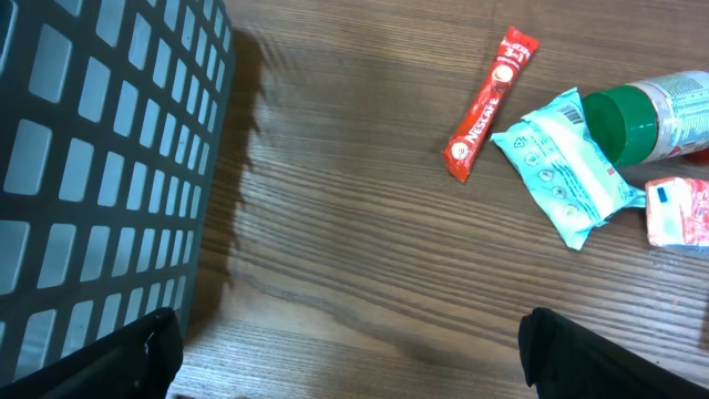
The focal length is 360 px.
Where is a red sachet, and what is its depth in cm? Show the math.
Position in the image: (517, 45)
Edges: (451, 171), (525, 34)
Apparent size = sqrt((525 - 451)**2 + (171 - 34)**2) = 156 px
Actual size ~ 15.1 cm
Distance from the camera = focal length * actual size / apparent size = 360 * 15.1 / 156 = 34.8 cm
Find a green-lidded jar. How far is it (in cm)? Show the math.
Position in the image: (648, 114)
Edges: (644, 81), (660, 158)
Apparent size = sqrt((660 - 644)**2 + (158 - 81)**2) = 79 px
Actual size ~ 6.1 cm
Distance from the camera = focal length * actual size / apparent size = 360 * 6.1 / 79 = 27.8 cm
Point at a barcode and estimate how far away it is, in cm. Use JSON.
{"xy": [569, 111], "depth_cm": 29.9}
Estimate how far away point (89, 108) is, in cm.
15.4
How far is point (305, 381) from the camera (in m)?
0.319
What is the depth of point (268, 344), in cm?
32.5
